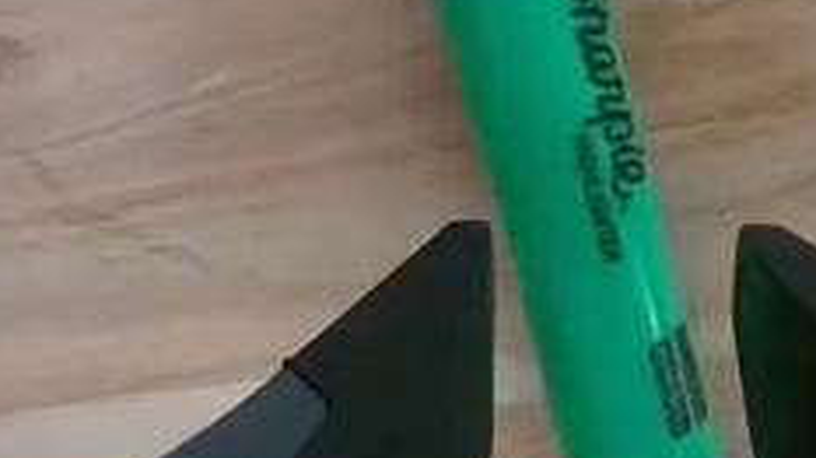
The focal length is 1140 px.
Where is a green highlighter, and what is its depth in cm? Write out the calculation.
Pixel: (548, 113)
Edge pixels: (458, 70), (615, 31)
Apparent size = √((615 - 458)² + (70 - 31)²) = 162 px
Actual size ≈ 1.6 cm
Distance = focal length × actual size / apparent size = 1140 × 1.6 / 162 = 11.3 cm
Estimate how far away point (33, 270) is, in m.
0.140
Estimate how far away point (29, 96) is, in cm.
13.5
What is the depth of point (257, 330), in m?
0.141
